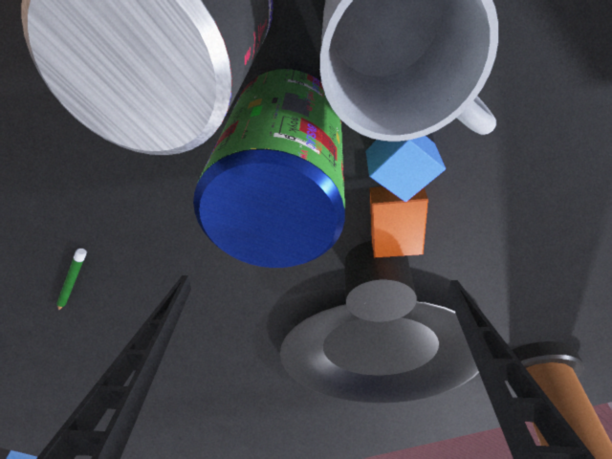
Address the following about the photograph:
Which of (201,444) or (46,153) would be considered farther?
(201,444)

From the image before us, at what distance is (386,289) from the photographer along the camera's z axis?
29.9cm

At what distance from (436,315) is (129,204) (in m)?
0.320

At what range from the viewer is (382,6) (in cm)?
19.9

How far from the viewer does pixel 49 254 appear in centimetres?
36.5

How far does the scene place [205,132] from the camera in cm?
12.9

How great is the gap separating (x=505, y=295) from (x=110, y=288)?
1.407 ft

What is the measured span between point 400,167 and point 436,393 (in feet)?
1.264

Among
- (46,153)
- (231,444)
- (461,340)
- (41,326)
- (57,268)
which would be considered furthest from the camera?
(231,444)

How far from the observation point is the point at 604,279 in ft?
1.131

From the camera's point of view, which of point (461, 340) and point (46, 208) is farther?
point (461, 340)

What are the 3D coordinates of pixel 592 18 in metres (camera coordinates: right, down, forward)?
(0.163, -0.120, 0.201)

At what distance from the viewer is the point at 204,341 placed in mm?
466

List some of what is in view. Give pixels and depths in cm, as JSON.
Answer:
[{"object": "pen", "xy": [71, 277], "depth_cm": 37.4}, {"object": "plate", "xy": [380, 355], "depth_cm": 45.7}, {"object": "can", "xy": [275, 174], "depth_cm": 15.2}, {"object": "cylinder", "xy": [378, 285], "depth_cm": 29.6}, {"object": "mug", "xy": [408, 64], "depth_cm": 21.9}, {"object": "block", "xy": [404, 164], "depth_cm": 23.1}]

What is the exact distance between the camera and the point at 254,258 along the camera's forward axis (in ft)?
0.619

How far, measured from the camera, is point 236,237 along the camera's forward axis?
17.9 cm

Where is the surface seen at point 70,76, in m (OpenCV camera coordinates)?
(-0.078, -0.050, 0.116)

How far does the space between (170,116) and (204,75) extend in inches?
0.80
